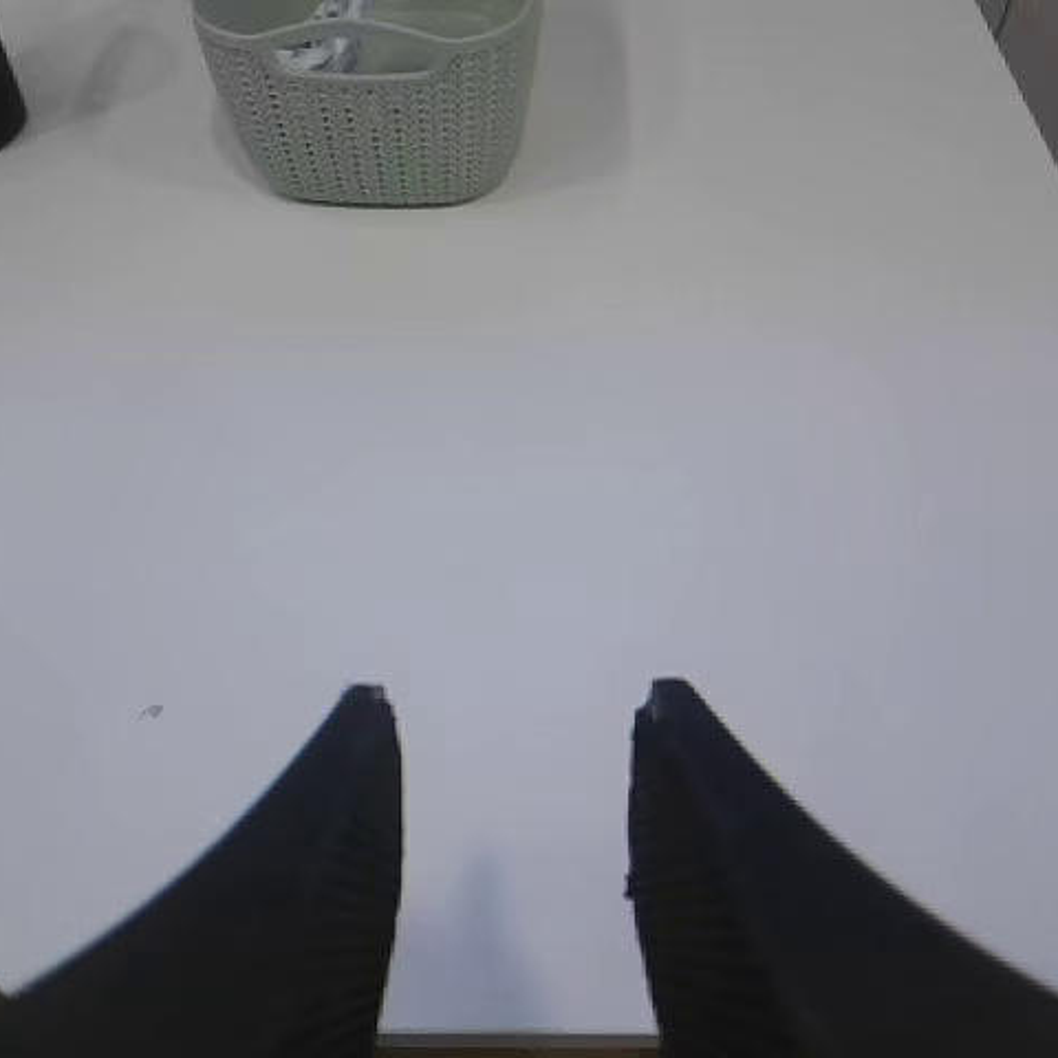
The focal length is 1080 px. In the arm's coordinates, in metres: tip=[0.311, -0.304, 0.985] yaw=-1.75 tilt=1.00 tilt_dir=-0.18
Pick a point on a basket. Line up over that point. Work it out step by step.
Basket: pixel (366, 113)
Spot straight below the gripper: (500, 1000)
Error right in the picture ≈ -0.054 m
Error up in the picture ≈ 0.350 m
Picture right, in the arm's axes = (cos(yaw), sin(yaw)) = (cos(-1.75), sin(-1.75)) = (-0.178, -0.984)
Picture up, in the arm's axes = (-sin(yaw), cos(yaw)) = (0.984, -0.178)
Move = error right × picture right + error up × picture up = -0.054 × (-0.178, -0.984) + 0.350 × (0.984, -0.178) = (0.354, -0.009) m
New position = tip + move = (0.311, -0.304) + (0.354, -0.009) = (0.665, -0.313) m
Length of the move = √(0.354² + (-0.009)²) = 0.354 m
Lined up already (within 0.02 m)? 0.354 ≥ 0.02, so no
